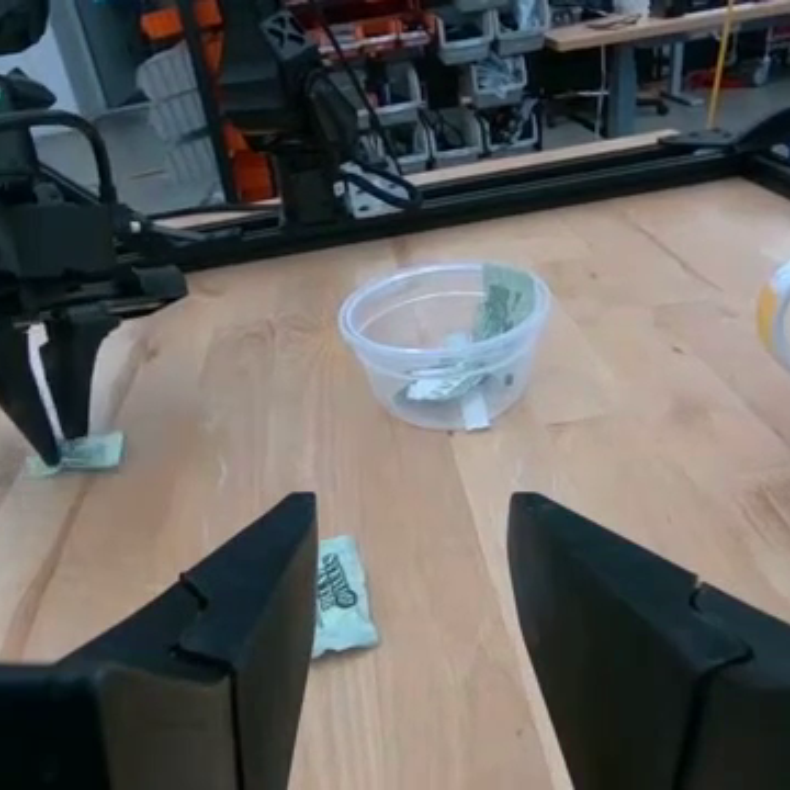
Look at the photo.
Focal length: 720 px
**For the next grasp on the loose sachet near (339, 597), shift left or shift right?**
Left

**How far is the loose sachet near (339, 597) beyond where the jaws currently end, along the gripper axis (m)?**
Approx. 0.135 meters

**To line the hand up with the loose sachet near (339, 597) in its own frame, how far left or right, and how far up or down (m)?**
0.011 meters to the left; 0.112 meters down

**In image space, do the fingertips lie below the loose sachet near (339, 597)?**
No

